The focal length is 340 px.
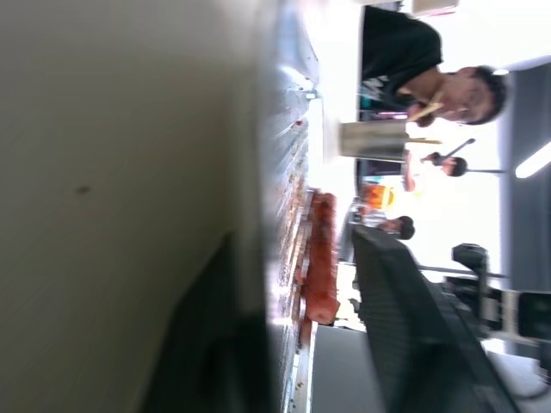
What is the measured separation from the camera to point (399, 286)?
6.9 centimetres

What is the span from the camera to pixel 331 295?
144 millimetres

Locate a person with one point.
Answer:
(405,51)

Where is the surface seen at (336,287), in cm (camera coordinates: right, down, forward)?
(2.7, 3.5, 15.0)

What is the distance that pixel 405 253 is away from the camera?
0.077 meters

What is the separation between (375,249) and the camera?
81mm

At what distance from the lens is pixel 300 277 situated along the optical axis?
5.82 inches

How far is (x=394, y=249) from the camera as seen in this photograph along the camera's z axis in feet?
0.259

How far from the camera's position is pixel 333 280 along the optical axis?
0.496ft

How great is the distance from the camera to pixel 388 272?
7.2cm
